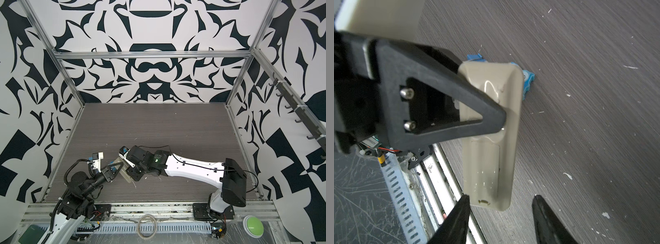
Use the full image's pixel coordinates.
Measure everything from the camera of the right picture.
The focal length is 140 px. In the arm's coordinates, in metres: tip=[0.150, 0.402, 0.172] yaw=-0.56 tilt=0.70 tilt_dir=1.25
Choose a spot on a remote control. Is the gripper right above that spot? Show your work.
Remote control: pixel (491, 148)
Spot straight below the gripper: (506, 191)
Error right in the picture ≈ -0.008 m
Error up in the picture ≈ 0.034 m
Picture right, in the arm's axes = (cos(yaw), sin(yaw)) = (cos(-0.56), sin(-0.56)) = (0.847, -0.531)
Picture up, in the arm's axes = (-sin(yaw), cos(yaw)) = (0.531, 0.847)
Move = error right × picture right + error up × picture up = -0.008 × (0.847, -0.531) + 0.034 × (0.531, 0.847) = (0.011, 0.033) m
Goal = tip + move = (0.150, 0.402) + (0.011, 0.033) = (0.161, 0.435) m
Distance to move = √(0.011² + 0.033²) = 0.035 m
Lined up (within 0.02 m)? 0.035 ≥ 0.02, so no
